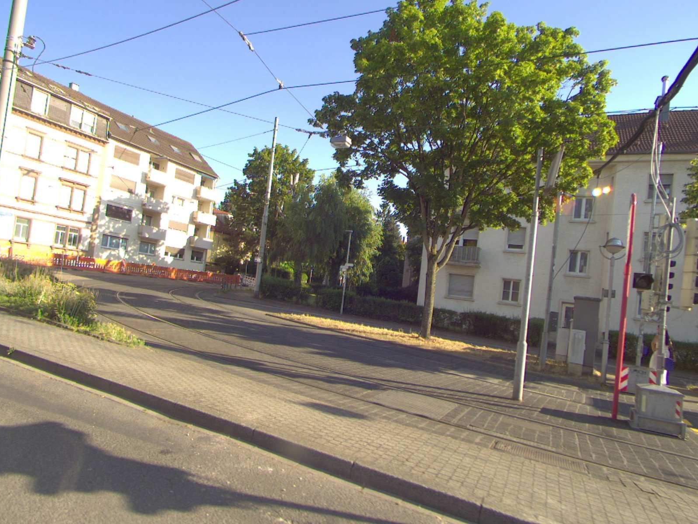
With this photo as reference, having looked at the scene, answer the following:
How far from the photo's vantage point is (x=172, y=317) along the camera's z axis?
1312 centimetres

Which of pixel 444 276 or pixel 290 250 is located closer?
pixel 444 276

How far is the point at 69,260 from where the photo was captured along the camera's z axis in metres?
31.0

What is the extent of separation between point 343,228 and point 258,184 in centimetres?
1632

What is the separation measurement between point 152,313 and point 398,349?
7826 millimetres

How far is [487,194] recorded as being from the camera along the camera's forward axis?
15.7 m

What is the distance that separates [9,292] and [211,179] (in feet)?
139

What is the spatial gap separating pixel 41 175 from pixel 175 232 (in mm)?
14215

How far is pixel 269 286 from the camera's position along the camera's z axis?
26.6 meters

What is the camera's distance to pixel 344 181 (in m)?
16.4

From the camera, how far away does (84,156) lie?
1486 inches

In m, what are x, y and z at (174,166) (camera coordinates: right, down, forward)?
(-18.86, -9.93, 45.91)

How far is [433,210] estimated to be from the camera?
16.2 metres

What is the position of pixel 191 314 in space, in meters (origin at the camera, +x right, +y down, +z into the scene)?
(-5.47, 1.74, 14.69)

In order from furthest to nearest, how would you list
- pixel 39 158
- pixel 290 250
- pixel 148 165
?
pixel 148 165
pixel 39 158
pixel 290 250

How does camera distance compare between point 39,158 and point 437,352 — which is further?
point 39,158

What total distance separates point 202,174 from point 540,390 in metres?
47.0

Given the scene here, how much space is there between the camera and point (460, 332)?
22007mm

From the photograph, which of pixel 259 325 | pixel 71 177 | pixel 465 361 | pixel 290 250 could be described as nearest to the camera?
pixel 465 361

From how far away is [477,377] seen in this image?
10186 millimetres

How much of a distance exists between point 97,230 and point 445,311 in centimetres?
3322

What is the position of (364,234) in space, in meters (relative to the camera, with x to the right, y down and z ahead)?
(1.27, -2.07, 34.56)
